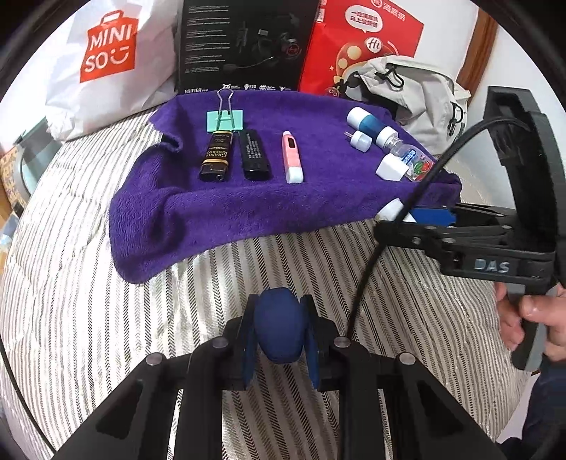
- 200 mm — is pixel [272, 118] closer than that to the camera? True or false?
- false
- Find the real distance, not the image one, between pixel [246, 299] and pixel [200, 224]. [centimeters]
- ~5.5 cm
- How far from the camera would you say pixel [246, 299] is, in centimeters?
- ~12.8 cm
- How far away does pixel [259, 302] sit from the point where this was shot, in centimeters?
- ~10.6 cm
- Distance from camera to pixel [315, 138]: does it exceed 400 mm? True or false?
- false
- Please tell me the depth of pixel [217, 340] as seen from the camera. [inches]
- ~3.1 in
